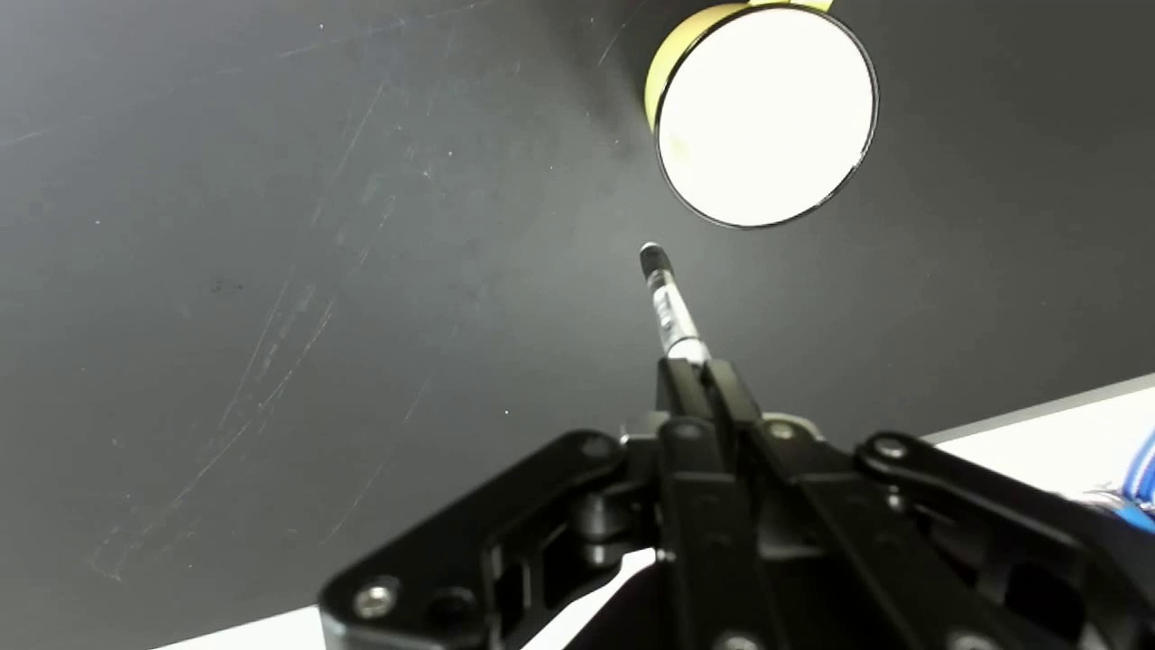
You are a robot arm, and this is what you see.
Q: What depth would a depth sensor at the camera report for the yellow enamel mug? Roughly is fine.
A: ~28 cm
